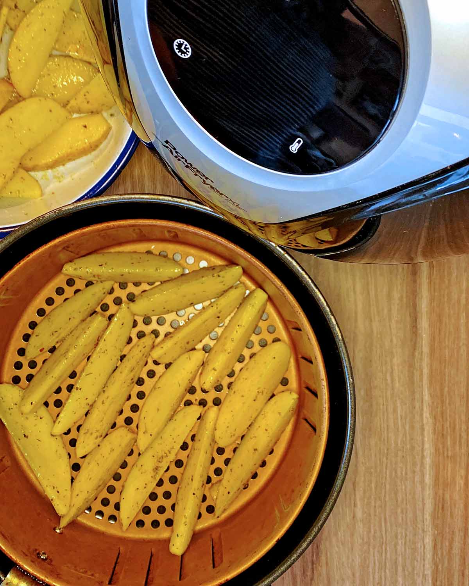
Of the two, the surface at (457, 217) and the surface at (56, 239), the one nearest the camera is the surface at (457, 217).
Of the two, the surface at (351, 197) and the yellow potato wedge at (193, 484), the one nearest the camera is the surface at (351, 197).
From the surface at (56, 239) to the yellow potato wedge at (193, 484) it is 0.167 m.
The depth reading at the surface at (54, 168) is 0.491 m.
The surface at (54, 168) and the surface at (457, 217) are 0.274 m apart.
